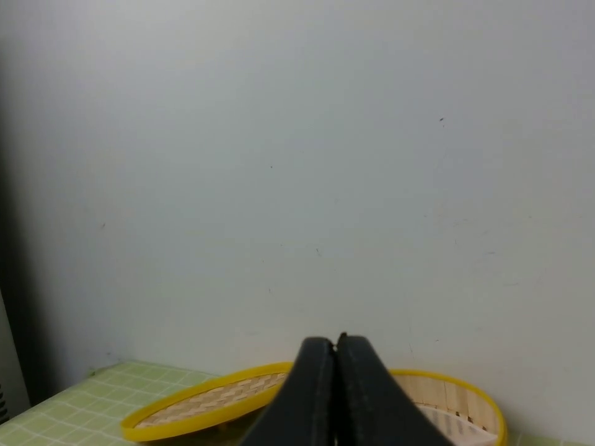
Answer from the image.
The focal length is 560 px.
<question>130 centimeters — is the pale wall at (x=280, y=186) closer than that to the camera? (yes/no)</question>
<answer>yes</answer>
<question>What's the as-the-crow-flies distance from the pale wall at (x=280, y=186) to the point at (x=214, y=223)? Measure in cm.</question>
<answer>approximately 15.7 centimeters</answer>
<question>Find the depth of the point at (x=282, y=406). Measure in cm.</question>
<answer>approximately 8.6 centimeters</answer>
<question>In this image, which is closer: the point at (x=5, y=39) or the point at (x=12, y=261)?</question>
<answer>the point at (x=5, y=39)</answer>
<question>Report the depth value at the point at (x=15, y=318). Measure in cm.</question>
<answer>approximately 139.5 centimeters</answer>
